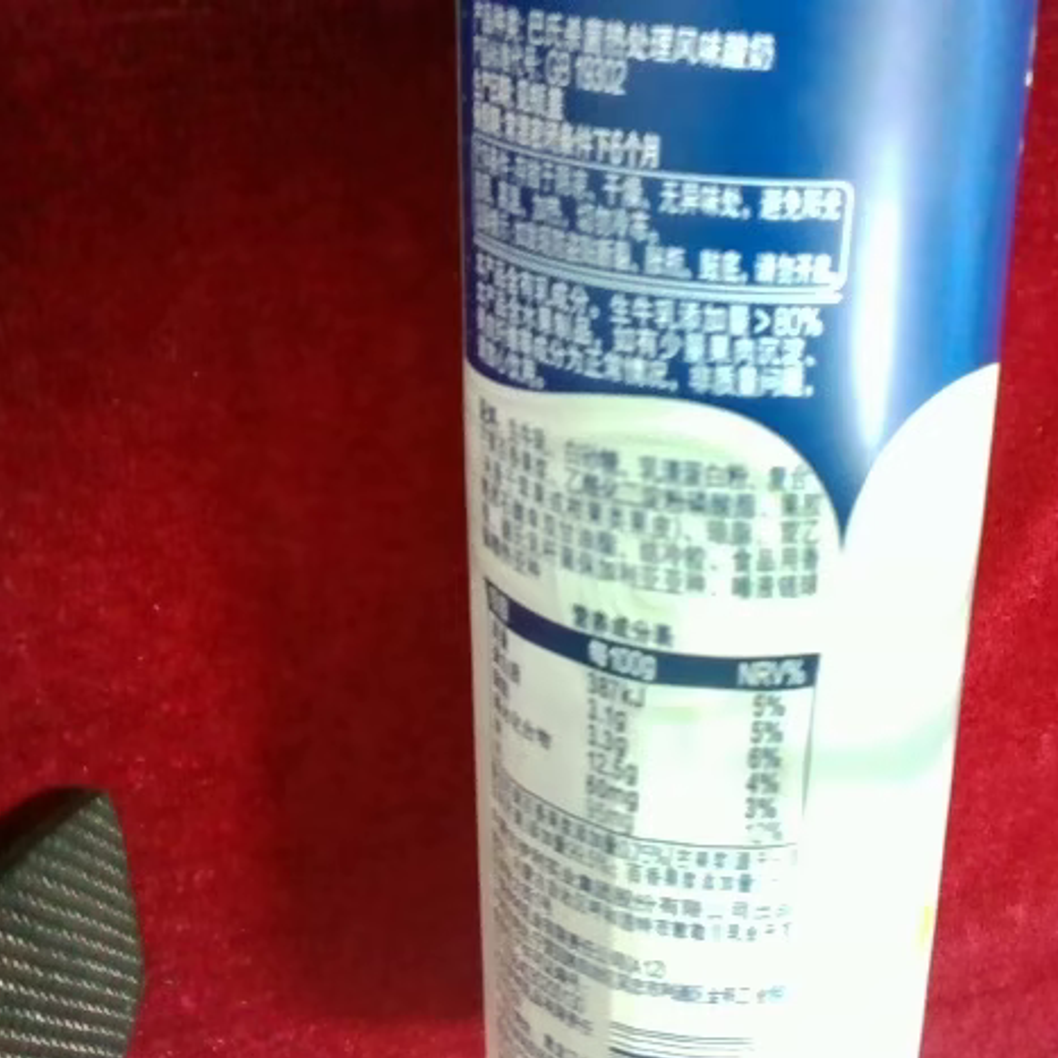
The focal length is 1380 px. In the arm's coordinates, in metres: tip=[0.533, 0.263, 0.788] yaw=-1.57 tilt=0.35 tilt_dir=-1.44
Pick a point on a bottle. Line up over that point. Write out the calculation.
Bottle: pixel (739, 205)
Going straight down, the gripper lands at: (683, 841)
Offset right in the image ≈ 0.004 m
Offset up in the image ≈ 0.056 m
Image right, in the arm's axes = (cos(yaw), sin(yaw)) = (cos(-1.57), sin(-1.57)) = (0.001, -1.000)
Image up, in the arm's axes = (-sin(yaw), cos(yaw)) = (1.000, 0.001)
Move = offset right × image right + offset up × image up = 0.004 × (0.001, -1.000) + 0.056 × (1.000, 0.001) = (0.056, -0.004) m
New position = tip + move = (0.533, 0.263) + (0.056, -0.004) = (0.589, 0.259) m
Length of the move = √(0.056² + (-0.004)²) = 0.056 m
Lined up to begin with (within 0.02 m)? 0.056 ≥ 0.02, so no
